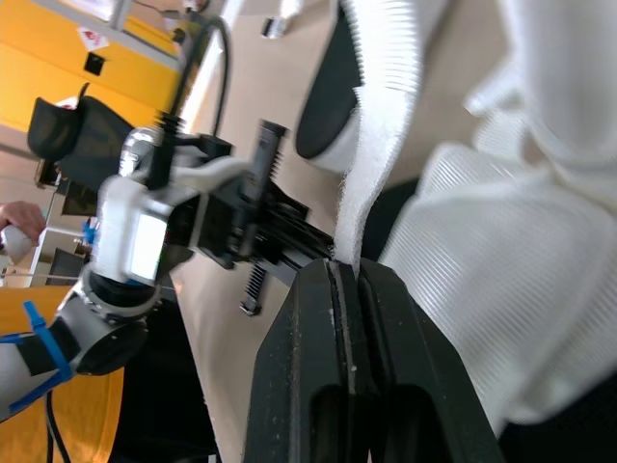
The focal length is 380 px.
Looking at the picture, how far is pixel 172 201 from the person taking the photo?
0.538 ft

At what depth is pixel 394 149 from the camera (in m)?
0.074

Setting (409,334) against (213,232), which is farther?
(213,232)

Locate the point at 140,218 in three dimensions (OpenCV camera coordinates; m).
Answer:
(-0.070, -0.006, 0.156)

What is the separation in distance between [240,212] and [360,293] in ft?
0.429

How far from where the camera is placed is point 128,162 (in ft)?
0.803

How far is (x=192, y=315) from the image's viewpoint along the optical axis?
1.332ft

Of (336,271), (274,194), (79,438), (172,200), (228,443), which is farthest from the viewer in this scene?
(79,438)

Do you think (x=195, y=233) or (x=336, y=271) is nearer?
(x=336, y=271)

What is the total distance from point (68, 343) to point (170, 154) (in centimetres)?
23.6

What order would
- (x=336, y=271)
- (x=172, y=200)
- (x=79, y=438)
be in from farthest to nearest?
(x=79, y=438) → (x=172, y=200) → (x=336, y=271)

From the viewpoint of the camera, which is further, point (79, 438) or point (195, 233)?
point (79, 438)

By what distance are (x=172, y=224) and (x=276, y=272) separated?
0.223 feet

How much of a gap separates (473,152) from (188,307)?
0.355m

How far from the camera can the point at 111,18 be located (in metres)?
0.925

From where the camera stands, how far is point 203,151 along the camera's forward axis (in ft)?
0.752

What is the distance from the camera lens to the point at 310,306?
6.9 centimetres

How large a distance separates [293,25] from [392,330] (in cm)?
44.0

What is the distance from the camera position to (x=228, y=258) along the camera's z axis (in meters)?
0.207

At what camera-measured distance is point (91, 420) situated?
0.545m

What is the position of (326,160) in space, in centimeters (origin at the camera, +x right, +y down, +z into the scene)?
(1.1, -4.7, 24.1)

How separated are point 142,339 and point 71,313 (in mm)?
66

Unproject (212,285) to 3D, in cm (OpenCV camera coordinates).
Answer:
(-9.8, 5.2, 38.2)
